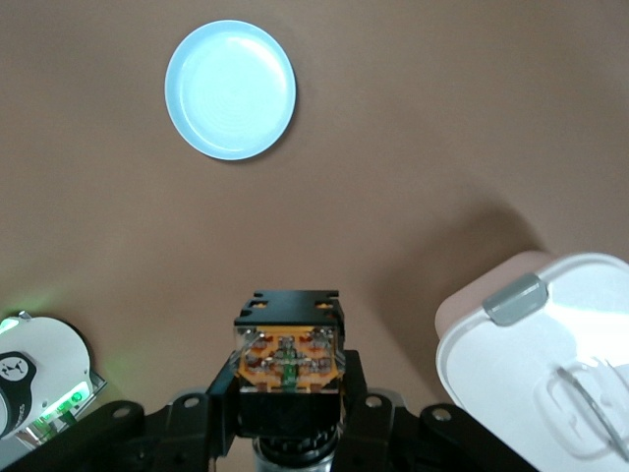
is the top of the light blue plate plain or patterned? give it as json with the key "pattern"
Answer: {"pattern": "plain"}
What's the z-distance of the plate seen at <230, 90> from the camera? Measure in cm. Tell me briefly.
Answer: Around 54.3 cm.
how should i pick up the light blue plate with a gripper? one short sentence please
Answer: grip it gently by the rim and keep it level as you lift.
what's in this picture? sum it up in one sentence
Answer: a robot's gripper is over a brown surface with a light blue plate, a pinkish container with a white lid and grey clip, and part of a white device with green lights.
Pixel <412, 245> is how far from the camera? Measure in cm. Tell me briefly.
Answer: Around 56.4 cm.
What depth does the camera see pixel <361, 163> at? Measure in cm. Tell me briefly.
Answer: Maybe 54.9 cm.
